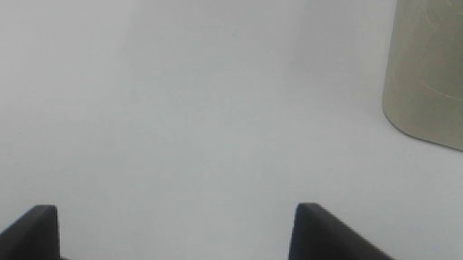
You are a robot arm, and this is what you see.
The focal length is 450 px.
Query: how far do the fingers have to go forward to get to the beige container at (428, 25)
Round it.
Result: 19 cm.
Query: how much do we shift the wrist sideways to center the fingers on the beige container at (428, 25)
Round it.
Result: 17 cm right or so.
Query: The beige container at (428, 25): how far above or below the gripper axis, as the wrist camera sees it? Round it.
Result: Nudge it 2 cm up.
